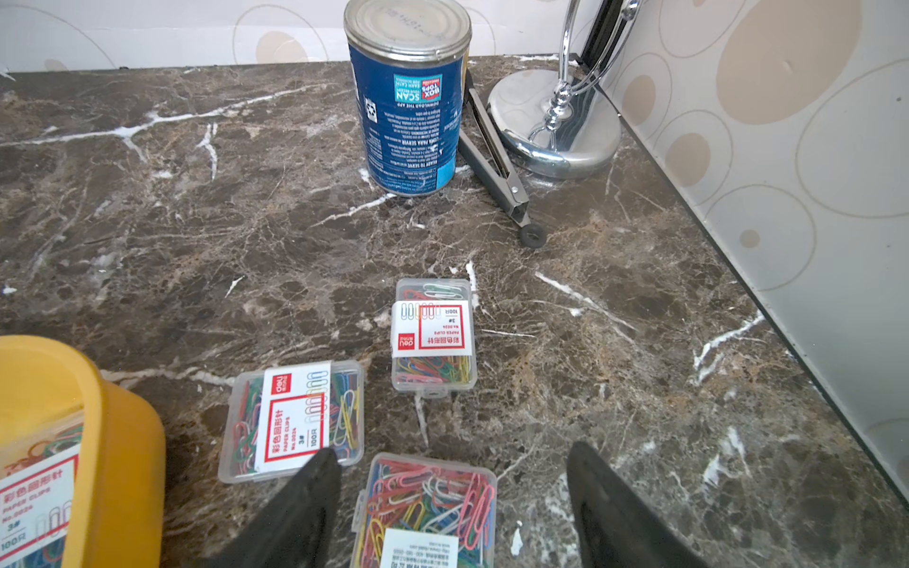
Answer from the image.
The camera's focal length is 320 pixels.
If you stood in front of the camera looking at it, would the yellow storage tray at 124,434 be on your left? no
Swinging the camera right or left would put the yellow storage tray at 124,434 farther from the centre of view. Which is it? right
